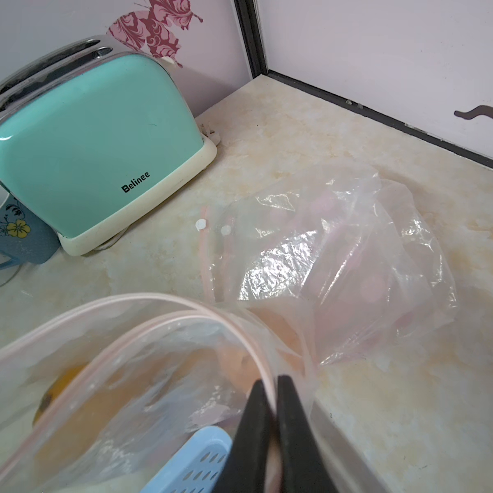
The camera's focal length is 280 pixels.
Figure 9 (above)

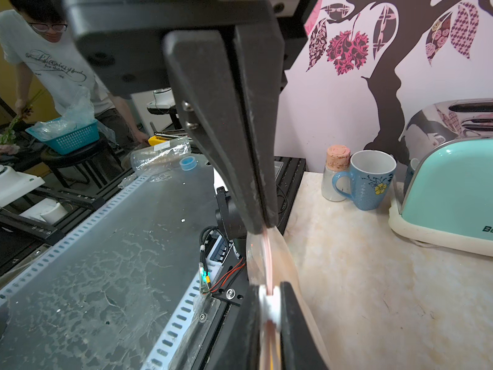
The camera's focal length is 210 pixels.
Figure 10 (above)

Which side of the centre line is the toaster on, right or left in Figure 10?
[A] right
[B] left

[A]

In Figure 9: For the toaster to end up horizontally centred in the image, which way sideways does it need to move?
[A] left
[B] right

[B]

